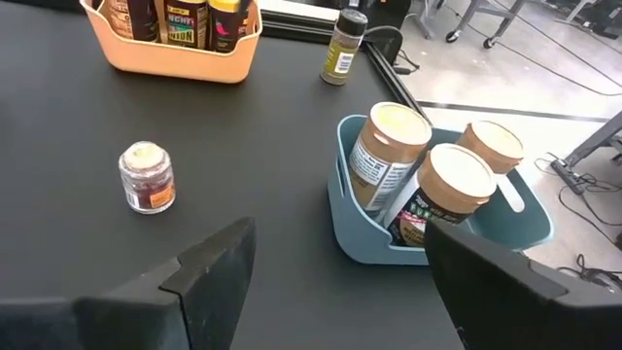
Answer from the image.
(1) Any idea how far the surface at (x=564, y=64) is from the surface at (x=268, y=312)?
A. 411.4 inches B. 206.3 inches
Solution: B.
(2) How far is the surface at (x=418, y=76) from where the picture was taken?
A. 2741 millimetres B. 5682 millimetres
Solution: A.
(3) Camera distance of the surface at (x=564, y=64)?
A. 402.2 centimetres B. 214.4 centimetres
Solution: A.
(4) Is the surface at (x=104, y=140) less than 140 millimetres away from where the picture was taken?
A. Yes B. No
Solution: B.
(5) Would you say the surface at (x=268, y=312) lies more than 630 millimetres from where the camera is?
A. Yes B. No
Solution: B.
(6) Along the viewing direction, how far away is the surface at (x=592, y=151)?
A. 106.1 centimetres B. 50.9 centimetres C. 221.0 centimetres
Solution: C.
